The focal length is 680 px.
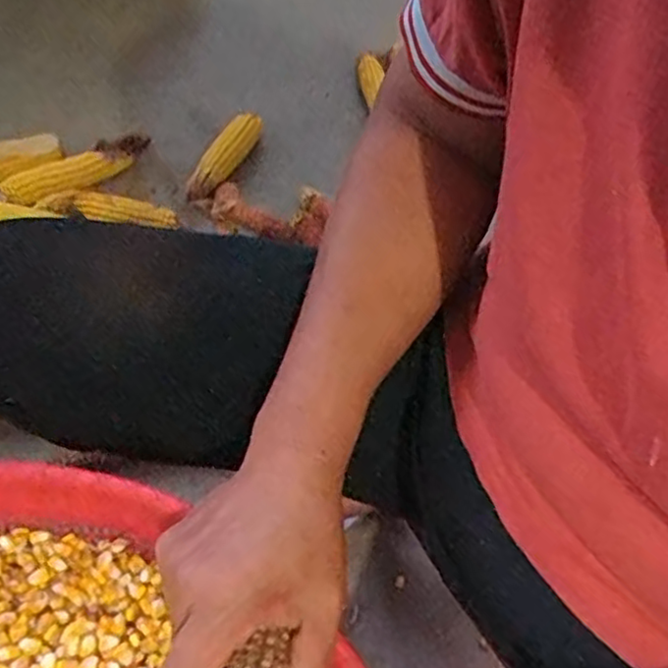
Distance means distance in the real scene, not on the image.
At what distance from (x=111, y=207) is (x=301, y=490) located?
71.4 cm

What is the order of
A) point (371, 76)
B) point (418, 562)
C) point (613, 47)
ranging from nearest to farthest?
point (613, 47) < point (418, 562) < point (371, 76)

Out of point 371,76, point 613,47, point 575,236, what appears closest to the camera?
point 613,47

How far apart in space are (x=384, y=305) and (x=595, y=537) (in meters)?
0.152

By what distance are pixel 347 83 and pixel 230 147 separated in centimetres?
27.1

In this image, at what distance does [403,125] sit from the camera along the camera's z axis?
1.241ft

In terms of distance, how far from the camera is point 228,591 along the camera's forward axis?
297mm

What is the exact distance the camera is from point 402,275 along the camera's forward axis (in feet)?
1.196

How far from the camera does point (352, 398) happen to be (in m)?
0.354

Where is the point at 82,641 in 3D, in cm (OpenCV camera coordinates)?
(-13.6, 16.6, 36.6)

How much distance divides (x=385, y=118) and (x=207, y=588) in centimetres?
26.7

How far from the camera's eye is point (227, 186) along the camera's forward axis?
0.997 meters

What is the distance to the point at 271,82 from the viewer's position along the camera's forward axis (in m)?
1.107

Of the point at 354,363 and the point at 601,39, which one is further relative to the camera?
the point at 354,363

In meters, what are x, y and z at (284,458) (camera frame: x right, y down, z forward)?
(-0.025, 0.063, 0.345)

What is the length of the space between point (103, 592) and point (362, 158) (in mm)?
287

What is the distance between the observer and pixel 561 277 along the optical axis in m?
0.261

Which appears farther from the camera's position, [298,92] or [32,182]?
[298,92]

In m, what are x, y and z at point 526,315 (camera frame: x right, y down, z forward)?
(0.082, -0.008, 0.291)

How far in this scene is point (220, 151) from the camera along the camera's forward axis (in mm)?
1014

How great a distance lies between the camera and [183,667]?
0.292 meters

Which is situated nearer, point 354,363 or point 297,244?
point 354,363

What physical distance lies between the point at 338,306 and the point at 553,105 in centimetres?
16.0
